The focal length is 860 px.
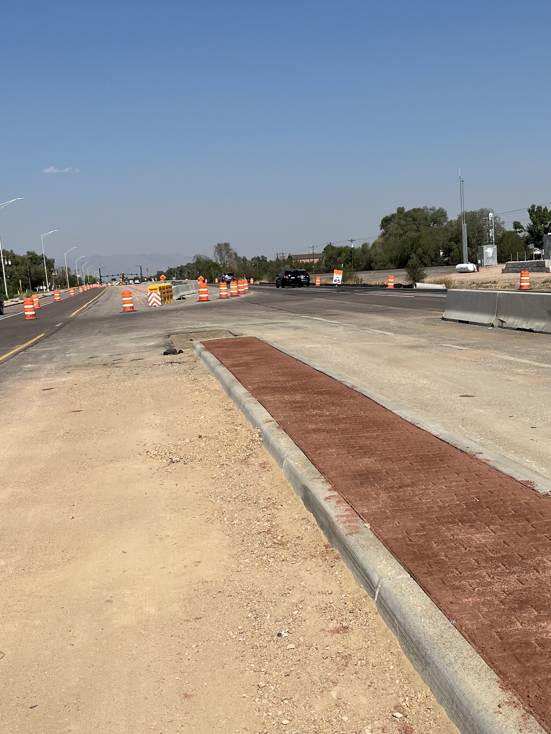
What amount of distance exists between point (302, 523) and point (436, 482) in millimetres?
1166

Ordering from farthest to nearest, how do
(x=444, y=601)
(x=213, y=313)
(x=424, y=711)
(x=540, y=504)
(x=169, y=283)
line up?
(x=169, y=283) → (x=213, y=313) → (x=540, y=504) → (x=444, y=601) → (x=424, y=711)

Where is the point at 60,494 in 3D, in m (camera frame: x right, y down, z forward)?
(-1.89, 1.14, 7.68)

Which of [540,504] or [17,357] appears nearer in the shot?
[540,504]

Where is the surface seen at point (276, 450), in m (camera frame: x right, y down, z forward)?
(0.01, 0.80, 8.16)

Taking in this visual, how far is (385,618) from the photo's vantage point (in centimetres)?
453

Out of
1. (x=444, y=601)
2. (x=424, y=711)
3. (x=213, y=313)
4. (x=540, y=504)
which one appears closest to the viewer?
(x=424, y=711)

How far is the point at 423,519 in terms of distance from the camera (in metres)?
5.71

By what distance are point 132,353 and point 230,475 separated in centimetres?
1308

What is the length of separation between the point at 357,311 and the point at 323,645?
28.6 m

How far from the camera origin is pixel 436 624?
4.05 meters

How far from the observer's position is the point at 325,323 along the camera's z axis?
85.8ft

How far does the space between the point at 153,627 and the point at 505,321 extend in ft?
61.2

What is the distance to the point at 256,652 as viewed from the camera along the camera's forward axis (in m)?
4.37

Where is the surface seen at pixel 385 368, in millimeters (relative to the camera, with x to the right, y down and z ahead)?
(1913, 32, 14800)

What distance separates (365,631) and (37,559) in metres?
2.62

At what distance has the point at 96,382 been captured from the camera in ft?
50.9

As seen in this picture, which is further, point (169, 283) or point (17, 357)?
point (169, 283)

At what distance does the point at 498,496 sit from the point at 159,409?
6.51 meters

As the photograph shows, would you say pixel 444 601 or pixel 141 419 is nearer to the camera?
pixel 444 601

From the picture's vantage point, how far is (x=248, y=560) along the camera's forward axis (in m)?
5.64

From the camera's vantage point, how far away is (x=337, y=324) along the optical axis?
25651mm

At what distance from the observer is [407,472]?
6.95m
